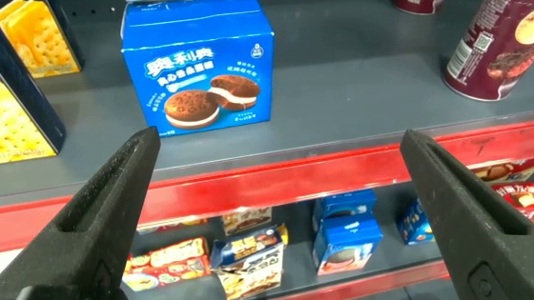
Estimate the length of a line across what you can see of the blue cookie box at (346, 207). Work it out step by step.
Physical span: about 12.2 cm
Edges: (312, 216), (375, 200)
Apparent span = sqrt((375 - 312)^2 + (216 - 200)^2) = 65 px
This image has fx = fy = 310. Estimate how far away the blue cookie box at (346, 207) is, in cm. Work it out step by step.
Distance = focal length * physical span / apparent span = 310 * 12.2 / 65 = 58.2 cm
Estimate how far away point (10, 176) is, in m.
0.255
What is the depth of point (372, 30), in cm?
40.8
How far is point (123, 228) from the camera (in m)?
0.091
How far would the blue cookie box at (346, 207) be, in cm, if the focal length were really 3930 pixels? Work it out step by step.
Distance = focal length * physical span / apparent span = 3930 * 12.2 / 65 = 737.6 cm
